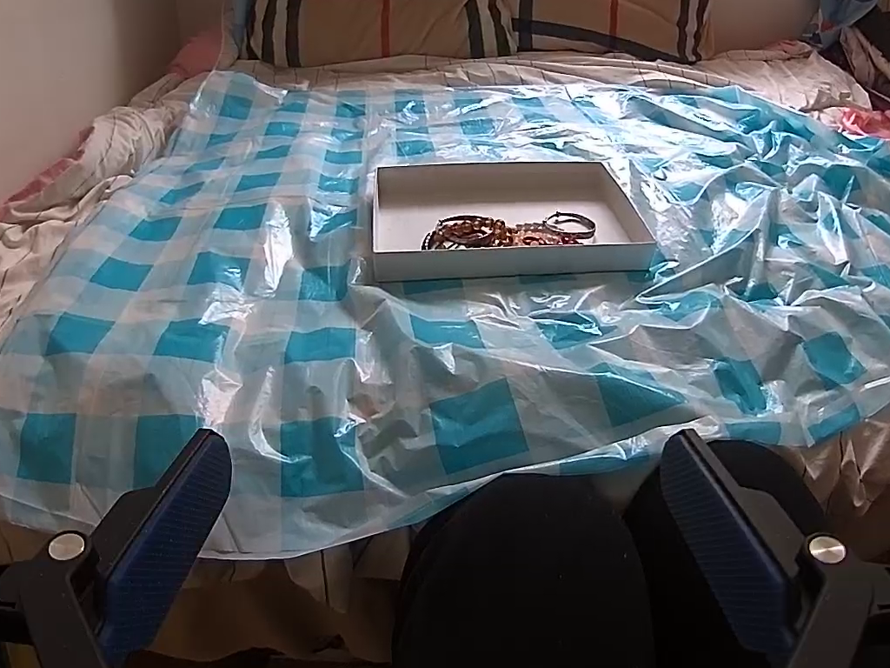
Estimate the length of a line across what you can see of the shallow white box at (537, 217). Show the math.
Actual size ≈ 30.5 cm
Opposite edges: (372, 224), (638, 213)
Size in the image = √((638 - 372)² + (224 - 213)²) = 266 px
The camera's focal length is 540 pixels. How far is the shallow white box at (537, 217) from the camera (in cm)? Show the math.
Depth = focal length · actual size / size in the image = 540 · 30.5 / 266 = 61.9 cm
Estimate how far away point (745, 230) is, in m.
0.55
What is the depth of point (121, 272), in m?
0.49
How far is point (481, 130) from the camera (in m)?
0.88
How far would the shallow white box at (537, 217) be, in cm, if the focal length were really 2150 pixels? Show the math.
Depth = focal length · actual size / size in the image = 2150 · 30.5 / 266 = 246.5 cm
